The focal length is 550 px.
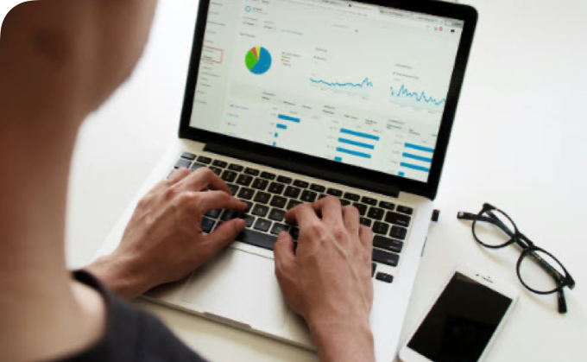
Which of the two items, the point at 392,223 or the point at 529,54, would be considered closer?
the point at 392,223

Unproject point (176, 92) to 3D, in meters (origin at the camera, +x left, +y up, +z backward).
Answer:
(0.24, 0.18, -1.11)

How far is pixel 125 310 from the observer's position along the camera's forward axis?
363 mm

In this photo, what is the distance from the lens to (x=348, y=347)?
632 mm

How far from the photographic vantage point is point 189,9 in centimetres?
130

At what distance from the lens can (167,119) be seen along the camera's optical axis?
1.05 m

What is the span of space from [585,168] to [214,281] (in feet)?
2.24

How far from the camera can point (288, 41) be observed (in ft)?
2.85

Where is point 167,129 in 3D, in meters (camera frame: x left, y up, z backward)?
(0.24, 0.10, -1.03)

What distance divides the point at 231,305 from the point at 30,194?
0.44m

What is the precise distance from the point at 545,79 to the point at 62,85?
3.48ft

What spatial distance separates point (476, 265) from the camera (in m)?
0.81

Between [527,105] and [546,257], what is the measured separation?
0.37 m

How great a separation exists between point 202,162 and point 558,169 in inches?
24.5

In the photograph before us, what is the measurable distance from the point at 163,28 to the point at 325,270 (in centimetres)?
79

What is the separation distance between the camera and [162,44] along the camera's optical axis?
122 cm

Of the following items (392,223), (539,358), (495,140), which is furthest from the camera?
(495,140)

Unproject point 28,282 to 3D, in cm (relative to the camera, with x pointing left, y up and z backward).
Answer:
(15, -6, -31)

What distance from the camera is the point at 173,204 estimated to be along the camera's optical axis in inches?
30.6

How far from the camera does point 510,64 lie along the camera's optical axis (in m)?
1.16

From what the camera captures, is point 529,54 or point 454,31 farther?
point 529,54

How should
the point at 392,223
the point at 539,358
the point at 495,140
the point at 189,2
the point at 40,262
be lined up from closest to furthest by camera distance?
1. the point at 40,262
2. the point at 539,358
3. the point at 392,223
4. the point at 495,140
5. the point at 189,2

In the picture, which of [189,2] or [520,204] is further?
[189,2]
